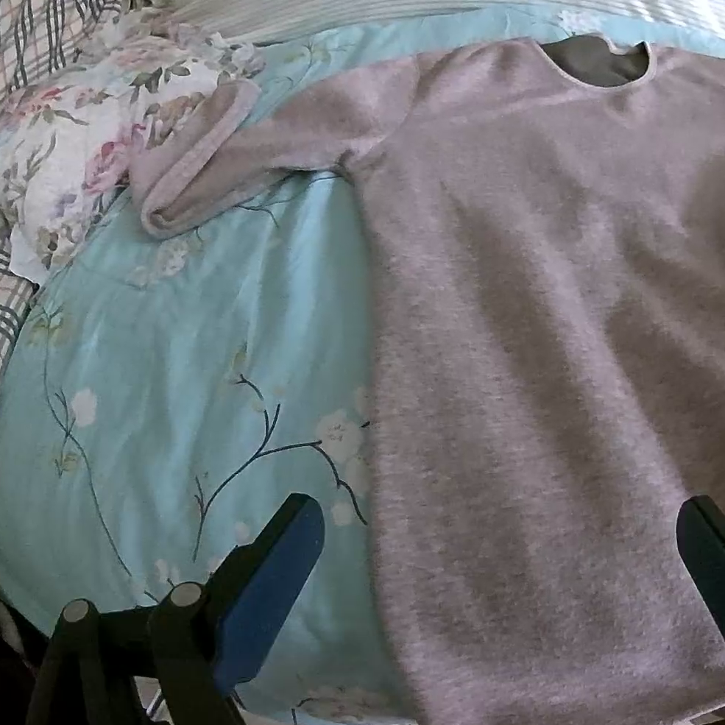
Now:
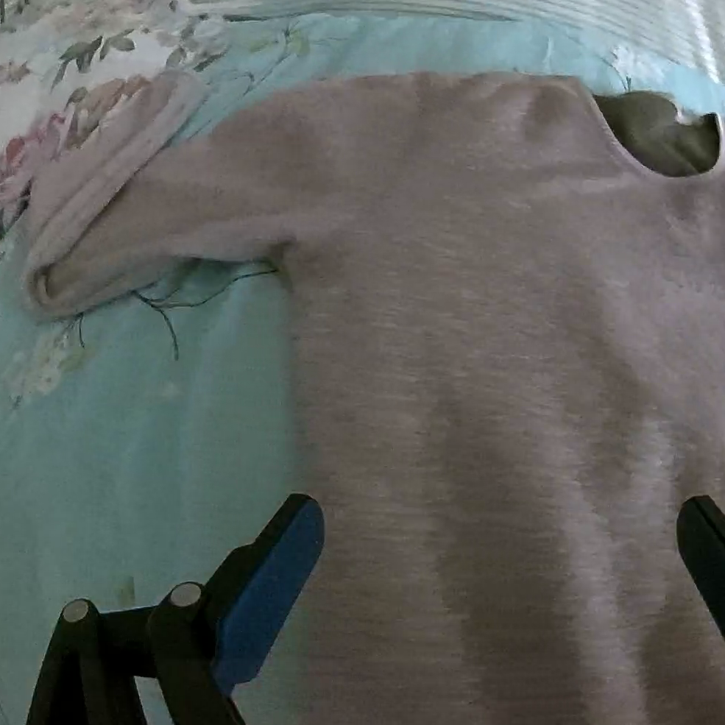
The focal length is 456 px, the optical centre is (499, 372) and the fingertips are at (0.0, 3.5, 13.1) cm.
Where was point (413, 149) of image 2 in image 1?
[419, 98]
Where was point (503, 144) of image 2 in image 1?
[480, 86]
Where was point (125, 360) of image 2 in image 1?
[238, 238]
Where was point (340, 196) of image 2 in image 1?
[375, 127]
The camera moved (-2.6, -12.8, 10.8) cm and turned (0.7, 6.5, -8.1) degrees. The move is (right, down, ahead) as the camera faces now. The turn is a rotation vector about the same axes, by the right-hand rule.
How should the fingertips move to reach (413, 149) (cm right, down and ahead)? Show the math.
In image 1: (419, 98)
Lens distortion: too large to triangulate
Depth by eye: about 25.2 cm
Right of the camera: about -5.3 cm
Down from the camera: about -13.7 cm
From the fingertips = (right, down, depth) - fingertips = (-5.3, -13.7, 25.2) - (0.0, 3.5, 13.1) = (-5.3, -17.2, 12.1) cm
If I closed now, would that point be between the fingertips? no
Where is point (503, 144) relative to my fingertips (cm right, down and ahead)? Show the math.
In image 1: (480, 86)
Lens distortion: too large to triangulate
Depth by eye: about 26.6 cm
Right of the camera: about 0.3 cm
Down from the camera: about -14.6 cm
From the fingertips = (right, down, depth) - fingertips = (0.3, -14.6, 26.6) - (0.0, 3.5, 13.1) = (0.3, -18.1, 13.5) cm
If I closed now, would that point be between the fingertips? no
